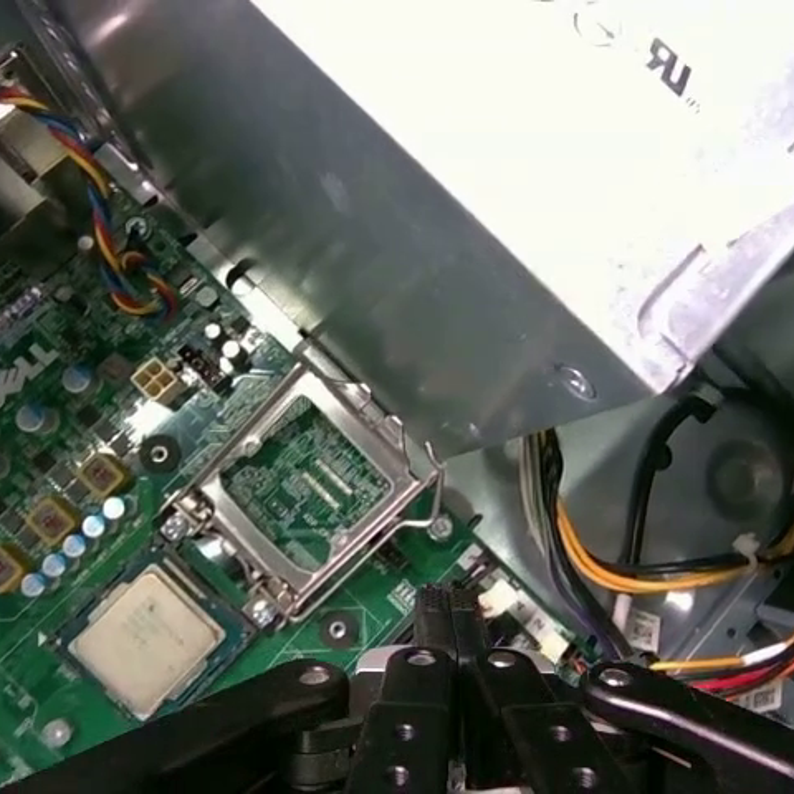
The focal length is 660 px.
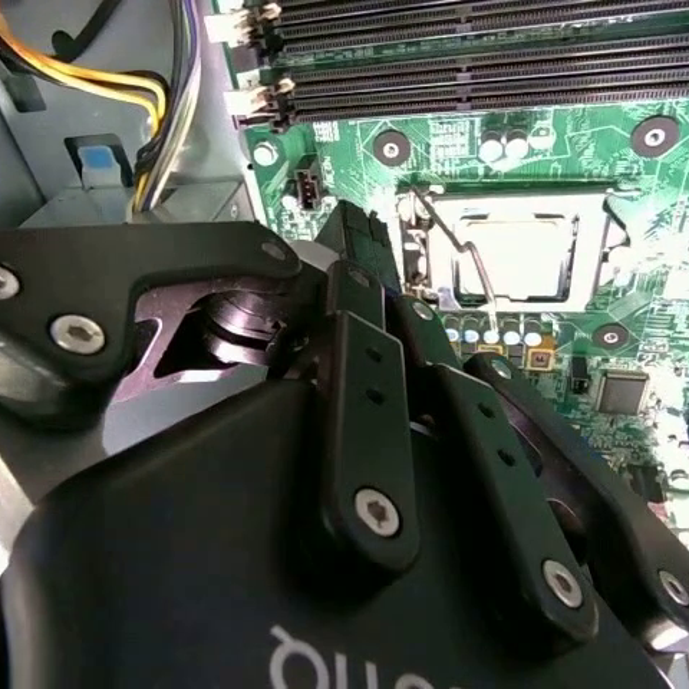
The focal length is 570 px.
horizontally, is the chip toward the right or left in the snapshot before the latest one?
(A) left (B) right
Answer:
A
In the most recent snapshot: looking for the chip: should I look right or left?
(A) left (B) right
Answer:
B
